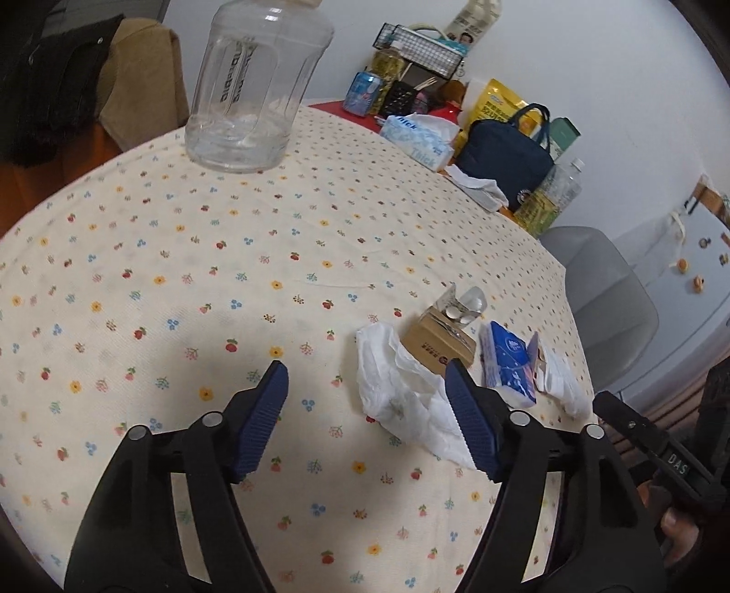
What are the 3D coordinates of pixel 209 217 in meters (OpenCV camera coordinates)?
(-0.121, -0.058, 0.190)

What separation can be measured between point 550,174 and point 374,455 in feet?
2.126

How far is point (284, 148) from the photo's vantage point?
27.1 centimetres

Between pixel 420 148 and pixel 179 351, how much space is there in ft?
1.629

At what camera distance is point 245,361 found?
140 millimetres

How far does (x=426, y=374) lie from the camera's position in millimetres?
165

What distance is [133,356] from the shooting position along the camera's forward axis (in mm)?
107

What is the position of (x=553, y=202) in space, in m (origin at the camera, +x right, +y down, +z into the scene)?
(0.418, -0.200, 0.499)

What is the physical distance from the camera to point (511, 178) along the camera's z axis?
0.565 metres

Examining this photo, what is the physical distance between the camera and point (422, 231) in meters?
0.313

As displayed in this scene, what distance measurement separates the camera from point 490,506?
137mm

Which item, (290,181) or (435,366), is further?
(290,181)

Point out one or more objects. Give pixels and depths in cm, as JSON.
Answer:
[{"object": "crumpled white tissue", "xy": [402, 402], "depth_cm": 14.0}]

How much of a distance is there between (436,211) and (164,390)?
370mm

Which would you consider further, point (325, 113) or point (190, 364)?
point (325, 113)

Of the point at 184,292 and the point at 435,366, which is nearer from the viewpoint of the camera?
the point at 184,292

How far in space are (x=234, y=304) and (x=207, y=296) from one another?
0.018m

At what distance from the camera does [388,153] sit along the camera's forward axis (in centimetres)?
44.9
